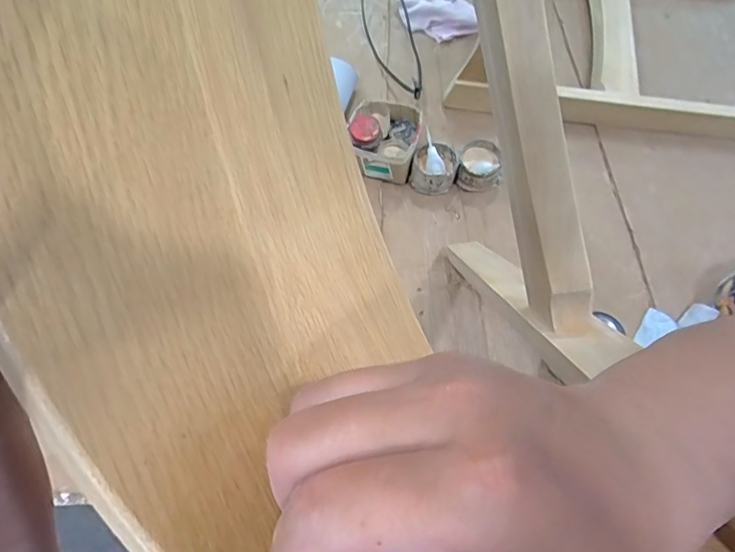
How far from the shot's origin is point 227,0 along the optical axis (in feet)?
0.56

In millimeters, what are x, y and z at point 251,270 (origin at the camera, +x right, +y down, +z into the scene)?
(-40, -2, 169)

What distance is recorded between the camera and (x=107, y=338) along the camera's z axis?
0.410 ft

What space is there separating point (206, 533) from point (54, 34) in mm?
136

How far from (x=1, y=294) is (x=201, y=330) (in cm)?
5.3

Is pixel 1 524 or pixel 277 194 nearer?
pixel 1 524

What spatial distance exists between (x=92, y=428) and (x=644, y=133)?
3.490 ft

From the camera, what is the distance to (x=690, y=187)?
2.917 feet

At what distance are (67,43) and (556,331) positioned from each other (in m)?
0.41

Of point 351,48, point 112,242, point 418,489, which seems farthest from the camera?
point 351,48

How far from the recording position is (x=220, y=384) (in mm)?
150

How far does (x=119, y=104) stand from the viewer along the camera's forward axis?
136 millimetres

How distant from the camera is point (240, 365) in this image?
0.515 feet

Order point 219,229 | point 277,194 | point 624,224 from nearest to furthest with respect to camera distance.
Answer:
point 219,229
point 277,194
point 624,224

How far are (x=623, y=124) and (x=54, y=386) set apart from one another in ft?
3.45

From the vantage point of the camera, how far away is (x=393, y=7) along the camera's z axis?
3.850 feet

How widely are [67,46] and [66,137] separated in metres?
0.02

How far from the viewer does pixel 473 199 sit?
2.960 ft

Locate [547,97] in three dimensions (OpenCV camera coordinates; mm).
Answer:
(140, -139, 379)

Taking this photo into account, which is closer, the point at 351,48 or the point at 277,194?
the point at 277,194

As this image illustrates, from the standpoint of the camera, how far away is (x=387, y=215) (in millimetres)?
884

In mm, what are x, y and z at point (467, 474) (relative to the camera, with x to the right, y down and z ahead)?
(22, 44, 107)
